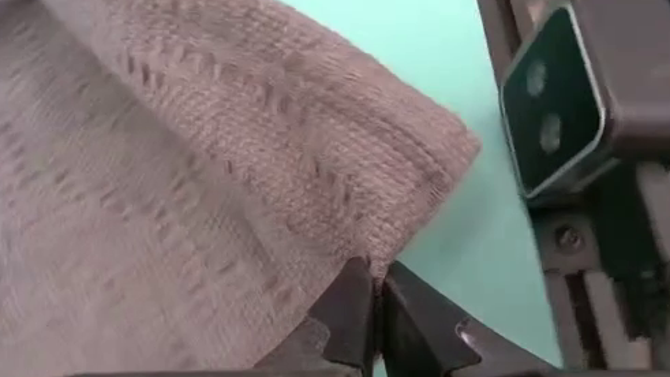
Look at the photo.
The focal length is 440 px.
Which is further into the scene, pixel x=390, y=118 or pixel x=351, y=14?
pixel x=351, y=14
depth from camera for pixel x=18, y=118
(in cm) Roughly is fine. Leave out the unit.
17
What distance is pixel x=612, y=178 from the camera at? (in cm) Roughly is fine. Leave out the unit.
10
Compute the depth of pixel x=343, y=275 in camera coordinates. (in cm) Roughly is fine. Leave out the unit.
10
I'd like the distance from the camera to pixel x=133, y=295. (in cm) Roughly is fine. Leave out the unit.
14
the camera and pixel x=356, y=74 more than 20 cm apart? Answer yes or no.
no
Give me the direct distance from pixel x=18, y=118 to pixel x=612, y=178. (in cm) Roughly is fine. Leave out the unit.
20
